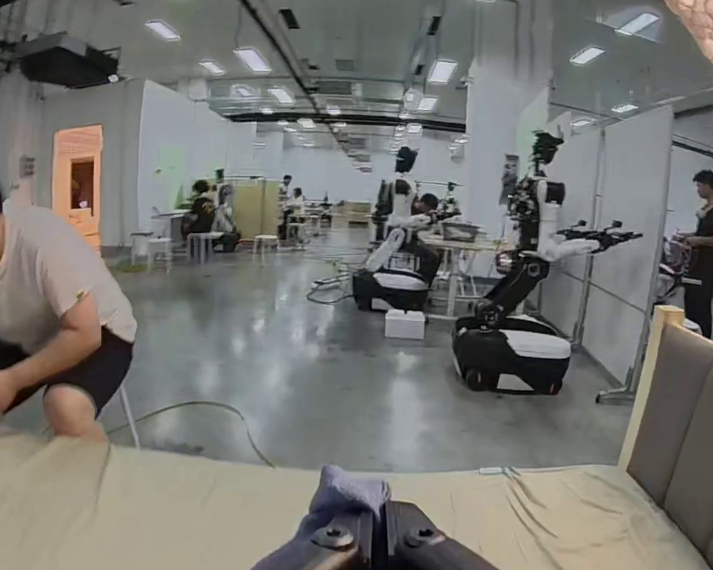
### How far away does the spot at pixel <645, 79> sit from the point where this was shot?
5.98 meters.

### Along the viewing direction, how far away is the spot at pixel <202, 347>?
2.92 meters.

### Report the depth value at the spot at pixel <293, 292>.
4.61 meters.

### depth of the spot at pixel <190, 140>
6.93 meters.

### Report the depth value at the spot at pixel <335, 67>.
7.28 meters.

